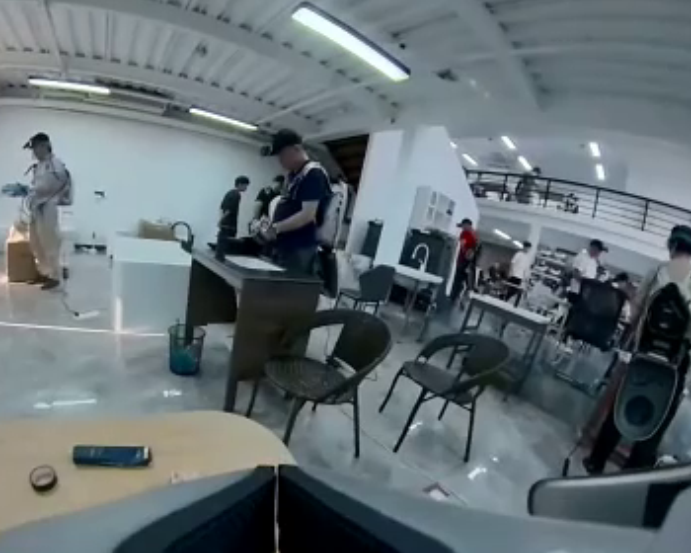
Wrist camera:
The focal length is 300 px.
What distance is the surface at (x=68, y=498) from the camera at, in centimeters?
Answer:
30.8cm
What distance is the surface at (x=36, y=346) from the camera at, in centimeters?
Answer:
128.4cm
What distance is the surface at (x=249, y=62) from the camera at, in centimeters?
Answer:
324.5cm
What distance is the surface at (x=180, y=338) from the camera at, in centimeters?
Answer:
173.4cm
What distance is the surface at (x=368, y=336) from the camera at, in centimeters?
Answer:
136.7cm
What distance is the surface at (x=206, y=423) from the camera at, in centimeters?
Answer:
68.2cm
